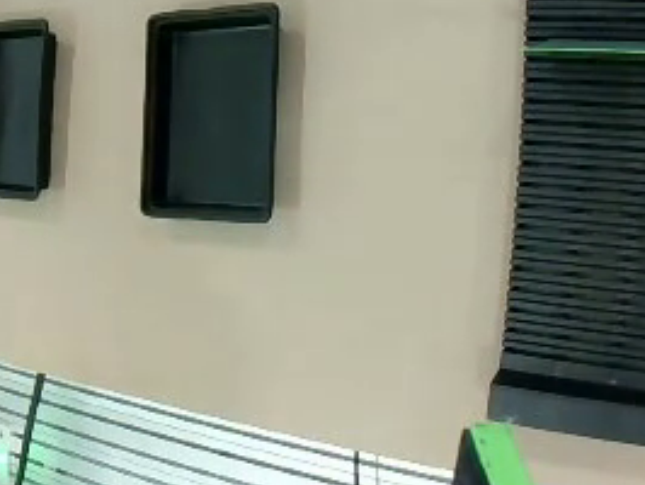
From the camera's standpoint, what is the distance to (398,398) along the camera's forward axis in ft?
2.375

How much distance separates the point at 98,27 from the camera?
0.844 metres

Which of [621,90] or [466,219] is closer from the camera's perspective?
[621,90]

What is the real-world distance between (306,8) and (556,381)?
0.378 meters

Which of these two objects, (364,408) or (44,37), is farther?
(44,37)

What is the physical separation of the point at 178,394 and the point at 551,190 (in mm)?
405

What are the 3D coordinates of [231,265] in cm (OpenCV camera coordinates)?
(-8.2, 2.1, 78.9)

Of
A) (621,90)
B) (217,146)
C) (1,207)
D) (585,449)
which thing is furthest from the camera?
(1,207)

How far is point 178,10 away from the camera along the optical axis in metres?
0.769

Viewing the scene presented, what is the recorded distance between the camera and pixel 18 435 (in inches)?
43.22

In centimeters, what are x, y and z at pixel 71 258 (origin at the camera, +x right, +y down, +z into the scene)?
(-25.9, 1.8, 87.3)

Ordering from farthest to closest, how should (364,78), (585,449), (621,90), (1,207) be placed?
1. (1,207)
2. (364,78)
3. (585,449)
4. (621,90)

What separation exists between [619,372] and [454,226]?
17.7cm

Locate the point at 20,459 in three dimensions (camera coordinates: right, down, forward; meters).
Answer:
(-0.380, 0.283, 1.042)

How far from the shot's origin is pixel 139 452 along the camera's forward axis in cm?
101.7

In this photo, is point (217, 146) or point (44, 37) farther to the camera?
point (44, 37)

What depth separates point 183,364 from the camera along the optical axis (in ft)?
2.678

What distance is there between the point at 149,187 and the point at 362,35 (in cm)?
24.3

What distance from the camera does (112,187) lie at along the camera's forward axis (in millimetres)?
843

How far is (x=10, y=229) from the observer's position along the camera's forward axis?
0.910 m

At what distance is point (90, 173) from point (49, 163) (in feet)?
0.175

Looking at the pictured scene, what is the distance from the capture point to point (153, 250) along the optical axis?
826mm

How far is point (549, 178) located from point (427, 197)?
0.353ft
